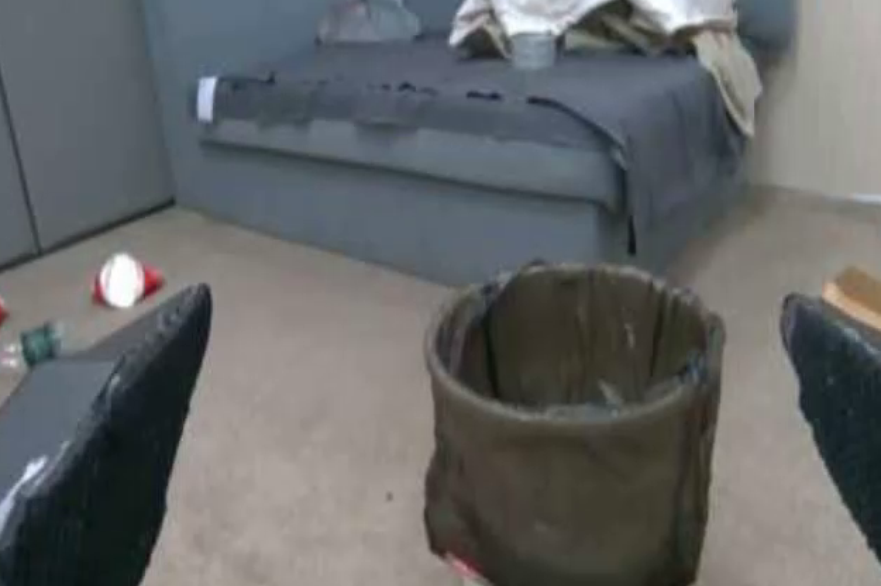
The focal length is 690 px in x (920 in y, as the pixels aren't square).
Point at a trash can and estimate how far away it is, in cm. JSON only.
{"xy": [573, 373], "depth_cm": 71.2}
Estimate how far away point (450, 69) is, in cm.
143.7
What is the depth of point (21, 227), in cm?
180.4
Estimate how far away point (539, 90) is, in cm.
119.5
